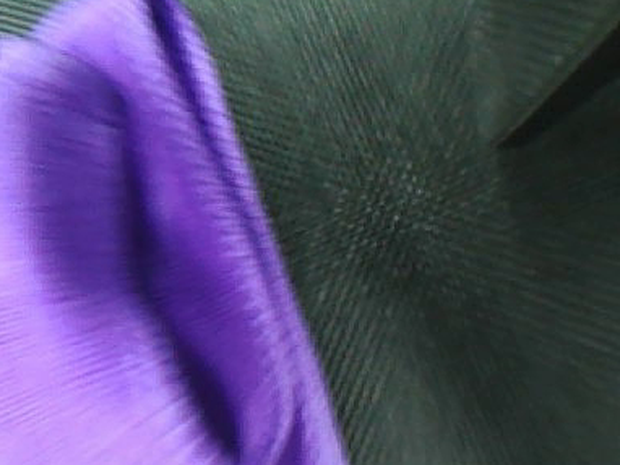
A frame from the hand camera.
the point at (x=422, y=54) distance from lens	0.138 meters
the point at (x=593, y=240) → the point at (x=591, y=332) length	0.011 meters
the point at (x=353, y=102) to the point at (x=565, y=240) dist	0.035 meters
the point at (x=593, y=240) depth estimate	0.127 meters
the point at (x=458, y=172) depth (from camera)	0.134 meters
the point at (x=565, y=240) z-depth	0.128 meters
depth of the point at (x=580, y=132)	0.128 meters
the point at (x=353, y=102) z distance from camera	0.141 meters
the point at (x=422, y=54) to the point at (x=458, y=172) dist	0.017 meters
